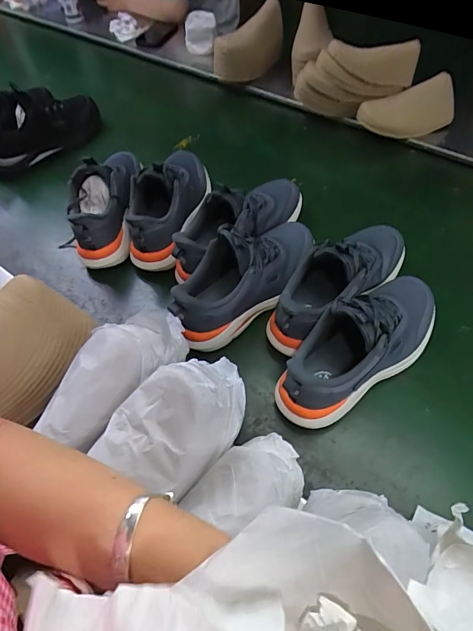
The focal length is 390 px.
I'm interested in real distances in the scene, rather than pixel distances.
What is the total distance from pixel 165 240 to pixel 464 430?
545 mm

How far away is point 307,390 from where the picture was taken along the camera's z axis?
1.601 feet

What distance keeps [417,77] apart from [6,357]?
3.067 ft

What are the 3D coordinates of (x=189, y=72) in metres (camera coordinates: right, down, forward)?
(-0.158, -0.822, 1.330)

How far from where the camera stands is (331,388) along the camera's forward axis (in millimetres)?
490

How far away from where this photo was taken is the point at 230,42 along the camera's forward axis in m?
0.86

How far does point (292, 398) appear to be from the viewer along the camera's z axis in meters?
0.51

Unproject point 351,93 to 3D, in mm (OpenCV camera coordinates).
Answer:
(237, -456, 810)

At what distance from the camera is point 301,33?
0.89 metres

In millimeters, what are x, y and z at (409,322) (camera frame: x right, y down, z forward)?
(250, 10, 570)

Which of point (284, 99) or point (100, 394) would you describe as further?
point (284, 99)

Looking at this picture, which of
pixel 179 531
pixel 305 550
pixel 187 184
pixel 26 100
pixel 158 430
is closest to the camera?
pixel 305 550

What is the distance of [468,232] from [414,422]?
488 mm

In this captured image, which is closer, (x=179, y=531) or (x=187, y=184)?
(x=179, y=531)

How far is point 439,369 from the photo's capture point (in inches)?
23.18

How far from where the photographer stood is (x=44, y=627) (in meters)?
0.16

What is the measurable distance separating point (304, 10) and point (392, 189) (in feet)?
1.39

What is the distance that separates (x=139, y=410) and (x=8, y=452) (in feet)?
0.56

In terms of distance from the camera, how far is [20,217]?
0.94m

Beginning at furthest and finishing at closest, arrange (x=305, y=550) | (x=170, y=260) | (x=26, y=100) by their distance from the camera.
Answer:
(x=26, y=100) → (x=170, y=260) → (x=305, y=550)

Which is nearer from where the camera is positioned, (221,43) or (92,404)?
(92,404)

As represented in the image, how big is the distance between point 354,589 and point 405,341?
463mm

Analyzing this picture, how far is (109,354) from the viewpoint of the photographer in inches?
17.75
